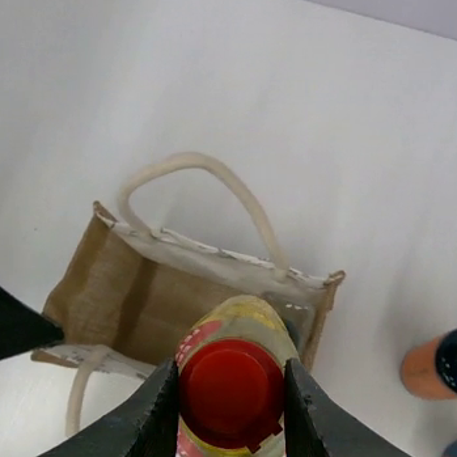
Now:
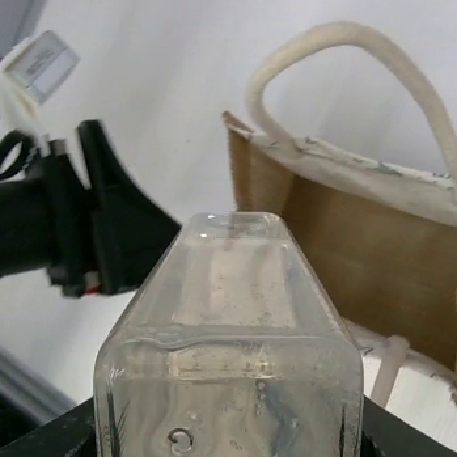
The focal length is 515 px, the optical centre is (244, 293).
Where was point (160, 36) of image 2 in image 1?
[10, 140]
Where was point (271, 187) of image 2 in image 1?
[122, 266]
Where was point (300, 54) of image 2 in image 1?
[157, 167]
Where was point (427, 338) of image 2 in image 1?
hidden
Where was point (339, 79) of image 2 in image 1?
[174, 181]
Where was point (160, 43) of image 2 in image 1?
[10, 146]
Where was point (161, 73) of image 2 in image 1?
[12, 172]
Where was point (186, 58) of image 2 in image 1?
[36, 160]
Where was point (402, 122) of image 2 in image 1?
[226, 215]
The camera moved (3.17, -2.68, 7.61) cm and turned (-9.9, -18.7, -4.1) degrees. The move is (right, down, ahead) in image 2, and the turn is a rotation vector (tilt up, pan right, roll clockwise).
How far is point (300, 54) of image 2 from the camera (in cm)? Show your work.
Same point in image 1: (157, 167)
Lens distortion: small
Without the rotation = (157, 167) rotated by (9.9, 18.7, 4.1) degrees = (340, 66)
Parallax in x = 340 - 300 = 40 px
Pixels from centre = 340 - 244 = 96 px
Depth = (focal length * move right - pixels from centre * move ahead) / parallax = (515 * 3.17 - 96 * 7.61) / 40 = (1632.55 - 730.56) / 40 = 901.99 / 40 = 22.5 cm
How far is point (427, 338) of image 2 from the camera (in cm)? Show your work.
Same point in image 1: hidden, so can't triangulate
Estimated depth ≈ 43.4 cm
